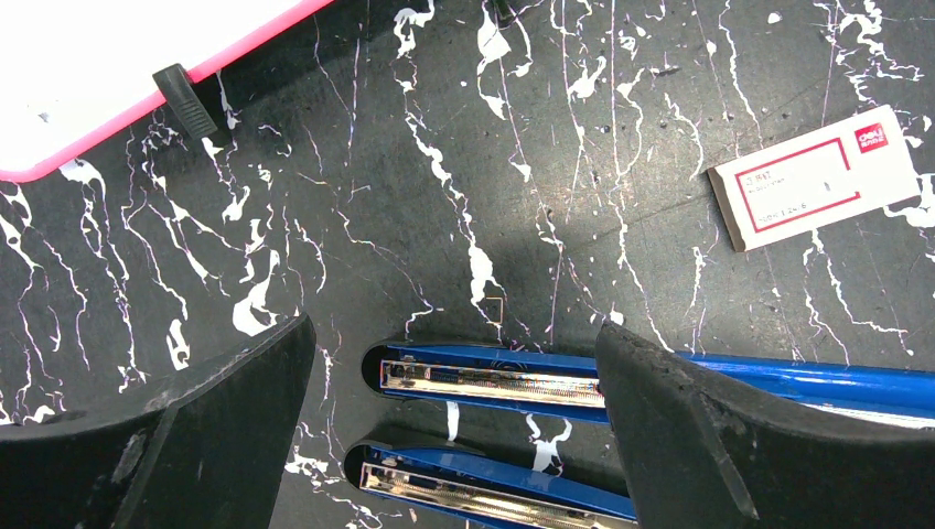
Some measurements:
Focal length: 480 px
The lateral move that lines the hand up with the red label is 6.6 inches to the right.
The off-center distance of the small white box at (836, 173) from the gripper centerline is 6.2 inches to the right.
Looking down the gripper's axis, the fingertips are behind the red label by 3.2 inches.
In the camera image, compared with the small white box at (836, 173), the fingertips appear lower.
